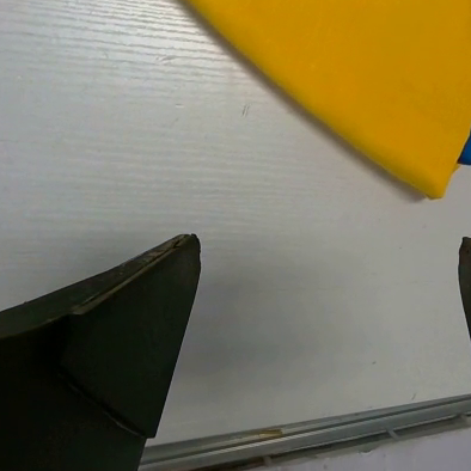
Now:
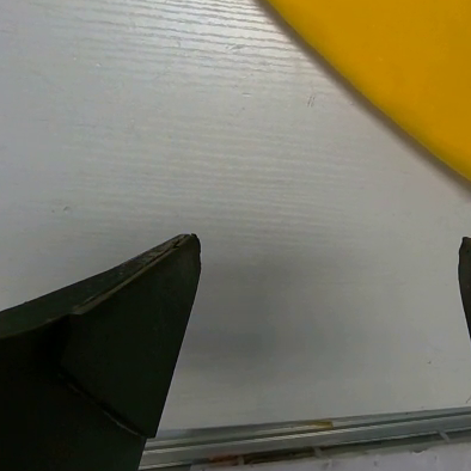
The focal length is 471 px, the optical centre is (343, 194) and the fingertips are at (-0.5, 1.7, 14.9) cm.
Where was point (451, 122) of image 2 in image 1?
[385, 127]
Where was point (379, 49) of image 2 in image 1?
[311, 58]
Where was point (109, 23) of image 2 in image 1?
[30, 34]
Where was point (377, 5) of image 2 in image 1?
[308, 15]
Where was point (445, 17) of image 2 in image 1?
[374, 26]
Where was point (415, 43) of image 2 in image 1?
[347, 51]
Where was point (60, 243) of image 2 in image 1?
out of view
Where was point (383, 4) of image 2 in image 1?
[313, 14]
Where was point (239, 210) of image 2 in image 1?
[176, 222]
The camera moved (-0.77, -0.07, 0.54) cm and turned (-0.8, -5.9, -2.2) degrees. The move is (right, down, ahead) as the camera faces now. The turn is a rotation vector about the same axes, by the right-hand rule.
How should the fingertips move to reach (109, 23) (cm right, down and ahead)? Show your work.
In image 1: (30, 34)
Lens distortion: small
With the camera's turn undone = (30, 34) rotated by (0.8, 5.9, 2.2) degrees = (100, 26)
Parallax in x = 100 - 109 = -9 px, too small to triangulate
Depth by eye ≈ 23.5 cm
Right of the camera ≈ -11.8 cm
Down from the camera ≈ -8.7 cm
Offset = (right, down, depth) - fingertips = (-11.8, -8.7, 23.5) - (-0.5, 1.7, 14.9) = (-11.3, -10.4, 8.6) cm
Between the fingers? no
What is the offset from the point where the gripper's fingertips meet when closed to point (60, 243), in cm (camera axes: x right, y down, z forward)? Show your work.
In image 1: out of view, so can't triangulate
Depth by eye ≈ 24.7 cm
Right of the camera ≈ -15.0 cm
Down from the camera ≈ 2.6 cm
Offset = (right, down, depth) - fingertips = (-15.0, 2.6, 24.7) - (-0.5, 1.7, 14.9) = (-14.5, 0.9, 9.8) cm
Between the fingers? no
